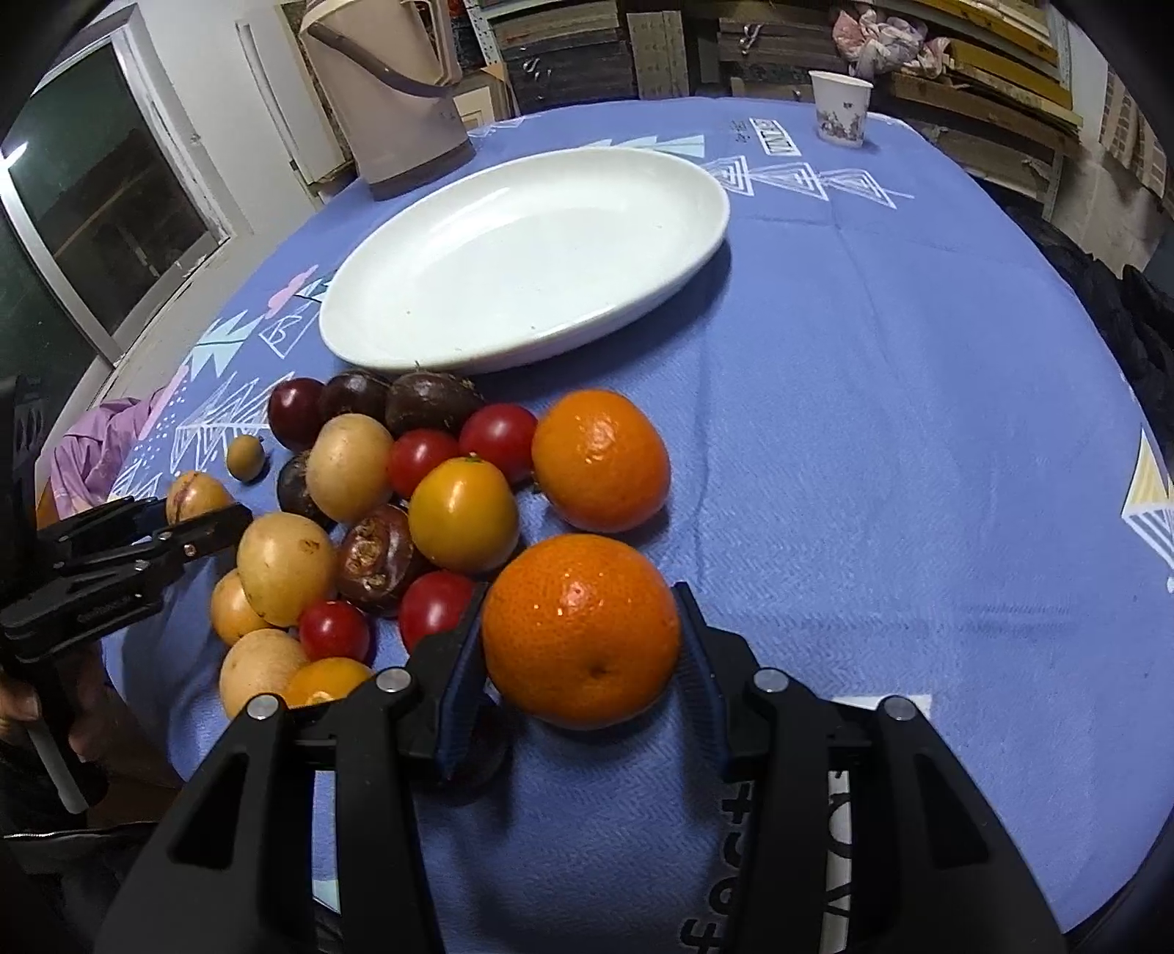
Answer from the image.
Q: need width of the large orange mandarin at pixel (580, 627)
[cm] Number only.
A: 4.6
Q: What's the camera depth reading for the large orange mandarin at pixel (580, 627)? [cm] Number only.
A: 9.1
